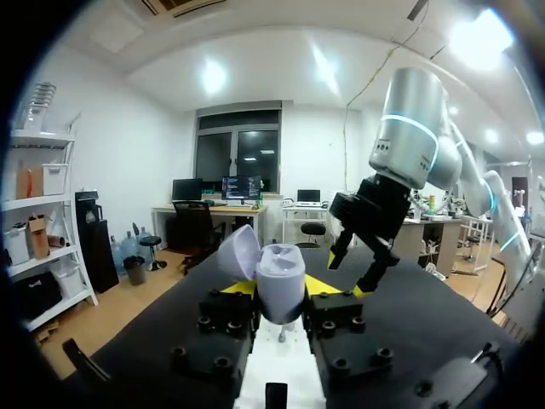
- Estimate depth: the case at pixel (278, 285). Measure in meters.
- about 0.08 metres
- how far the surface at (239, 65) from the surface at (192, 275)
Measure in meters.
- about 2.26 metres
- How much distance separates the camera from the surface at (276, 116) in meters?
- about 2.81 metres
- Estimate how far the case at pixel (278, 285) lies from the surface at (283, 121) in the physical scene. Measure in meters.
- about 3.03 metres
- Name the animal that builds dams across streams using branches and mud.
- The beaver builds dams across streams using branches and mud.
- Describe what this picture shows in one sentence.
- A wrist-camera view shows a gripper by pale cup-like objects over a dark table, with a white and silver robot arm on the right and an office-like lab with shelves, desks and monitors behind.
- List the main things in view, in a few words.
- Robot arm, grippers, pale cup-like objects, shelves, desks, monitors, chairs, window
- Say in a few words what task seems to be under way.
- Gripping pale cup-like objects
